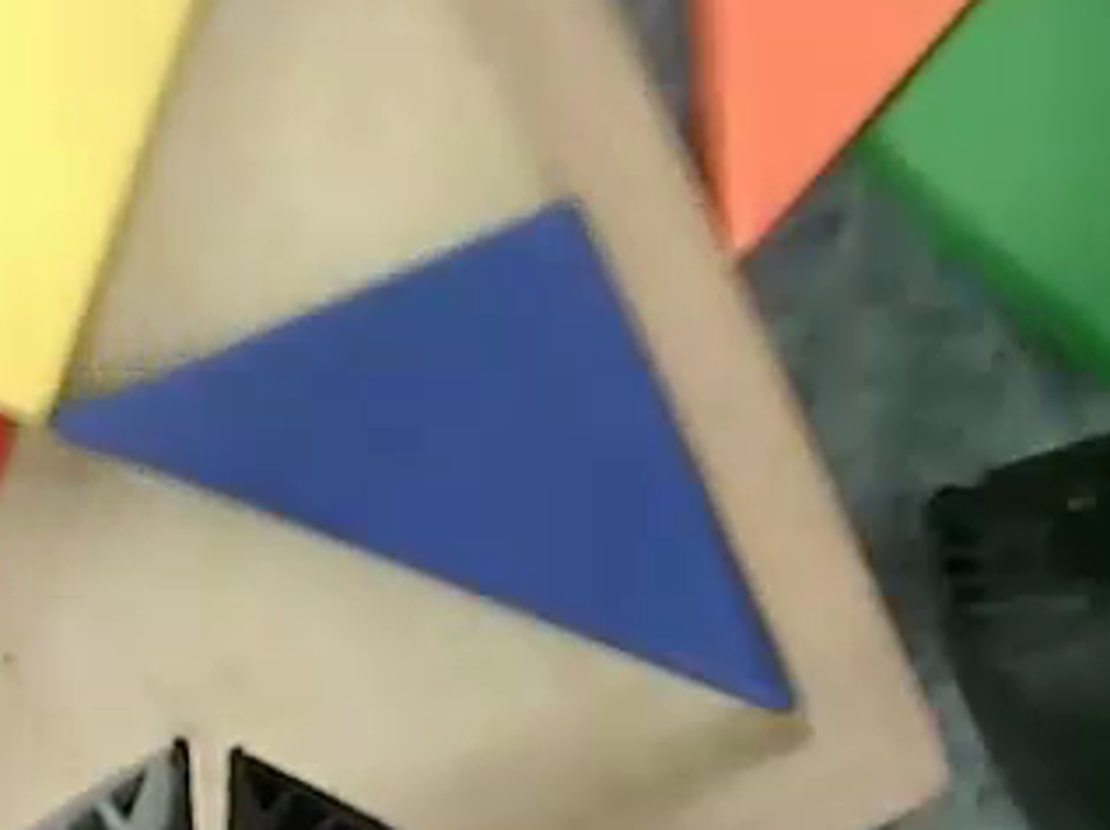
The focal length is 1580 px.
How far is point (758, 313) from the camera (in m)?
0.146
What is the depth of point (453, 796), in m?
0.142
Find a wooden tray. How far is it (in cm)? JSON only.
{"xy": [411, 68], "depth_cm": 13.8}
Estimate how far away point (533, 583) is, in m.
0.136
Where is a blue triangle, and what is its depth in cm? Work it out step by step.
Pixel: (463, 418)
Endpoints: (422, 568), (560, 208)
Span in pixels = √((560 - 422)² + (568 - 208)²) = 386 px
Physical span ≈ 3.3 cm
Depth = focal length × physical span / span in pixels = 1580 × 3.3 / 386 = 13.5 cm
